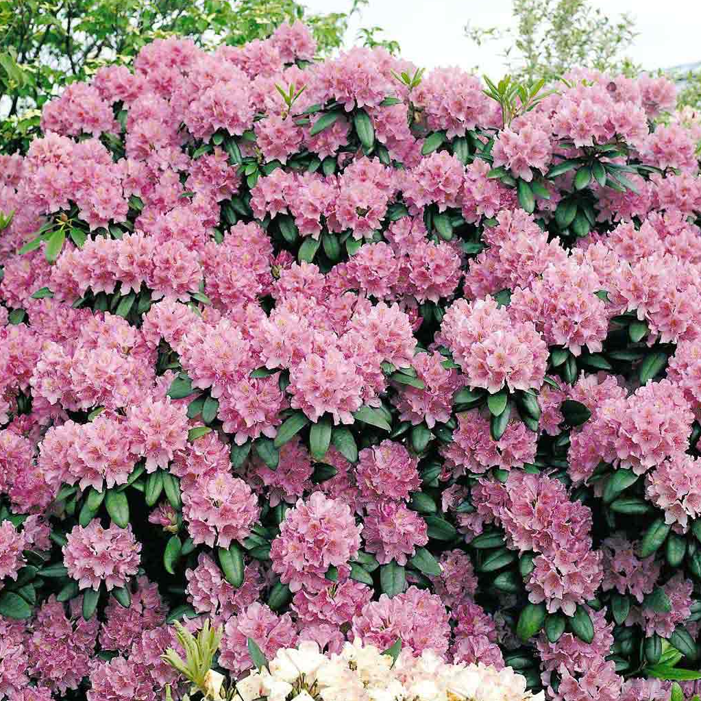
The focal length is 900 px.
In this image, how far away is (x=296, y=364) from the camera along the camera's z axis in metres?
2.20

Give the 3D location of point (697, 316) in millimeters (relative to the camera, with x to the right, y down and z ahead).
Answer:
(894, -88, 2313)

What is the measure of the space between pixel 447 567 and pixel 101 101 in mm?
2048

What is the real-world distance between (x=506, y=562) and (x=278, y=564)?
574mm

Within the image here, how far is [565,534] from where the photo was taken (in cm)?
222

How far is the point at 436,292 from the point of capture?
2713 millimetres

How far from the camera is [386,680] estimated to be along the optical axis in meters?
1.80

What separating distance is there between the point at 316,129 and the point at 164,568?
1.37 meters

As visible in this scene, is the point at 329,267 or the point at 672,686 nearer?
the point at 672,686

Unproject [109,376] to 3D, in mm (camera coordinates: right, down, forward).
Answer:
(-630, 68, 2333)

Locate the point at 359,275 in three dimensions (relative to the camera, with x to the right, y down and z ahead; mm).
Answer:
(26, -221, 2648)

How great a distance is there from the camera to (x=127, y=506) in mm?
2141

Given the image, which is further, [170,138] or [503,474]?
[170,138]

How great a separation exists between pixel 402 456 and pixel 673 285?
2.74ft

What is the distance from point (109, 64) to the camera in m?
4.53

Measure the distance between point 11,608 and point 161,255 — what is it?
105 cm

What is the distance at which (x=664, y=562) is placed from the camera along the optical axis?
7.51 ft

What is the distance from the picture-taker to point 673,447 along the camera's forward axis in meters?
2.10

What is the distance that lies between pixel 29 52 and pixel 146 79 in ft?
6.28

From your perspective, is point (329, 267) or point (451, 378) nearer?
point (451, 378)

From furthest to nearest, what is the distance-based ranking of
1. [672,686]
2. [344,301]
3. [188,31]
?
[188,31], [344,301], [672,686]

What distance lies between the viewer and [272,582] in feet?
7.66

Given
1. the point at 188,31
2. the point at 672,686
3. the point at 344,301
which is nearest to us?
the point at 672,686
